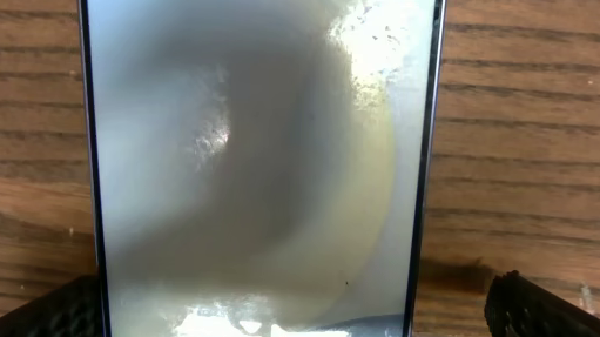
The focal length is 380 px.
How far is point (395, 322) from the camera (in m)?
0.10
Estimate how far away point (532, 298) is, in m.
0.08
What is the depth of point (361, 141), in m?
0.09
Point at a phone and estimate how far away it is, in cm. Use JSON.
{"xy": [262, 51], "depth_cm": 8.7}
